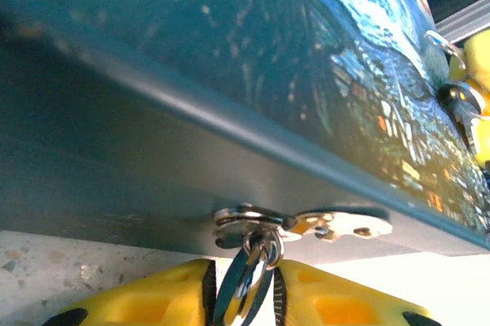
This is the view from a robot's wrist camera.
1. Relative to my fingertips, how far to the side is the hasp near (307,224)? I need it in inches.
0.5 in to the right
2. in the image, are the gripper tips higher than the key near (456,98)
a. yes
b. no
b. no
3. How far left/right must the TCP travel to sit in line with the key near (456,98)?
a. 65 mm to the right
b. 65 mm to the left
a. 65 mm to the right
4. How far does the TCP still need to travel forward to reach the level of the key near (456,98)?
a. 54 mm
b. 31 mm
b. 31 mm
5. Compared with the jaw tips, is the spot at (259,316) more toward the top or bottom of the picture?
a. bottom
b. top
a. bottom
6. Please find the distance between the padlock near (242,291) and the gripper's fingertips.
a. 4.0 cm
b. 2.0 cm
b. 2.0 cm
